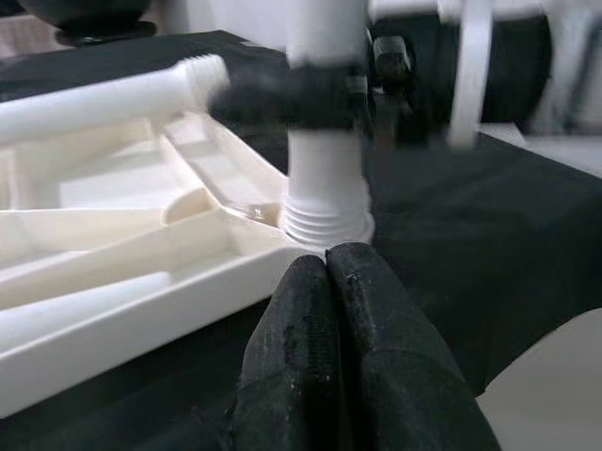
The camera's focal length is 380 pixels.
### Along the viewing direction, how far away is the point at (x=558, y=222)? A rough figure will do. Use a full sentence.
Measured from the camera, the point at (x=558, y=222) is 323 millimetres away.

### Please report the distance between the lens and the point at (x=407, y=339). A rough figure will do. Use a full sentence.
The camera sees the point at (x=407, y=339) at a depth of 61 millimetres.

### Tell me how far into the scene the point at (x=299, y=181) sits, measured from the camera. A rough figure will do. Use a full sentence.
Along the camera's viewing axis, the point at (x=299, y=181) is 213 millimetres out.

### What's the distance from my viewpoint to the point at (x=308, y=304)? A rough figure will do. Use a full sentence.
The point at (x=308, y=304) sits 71 millimetres from the camera.

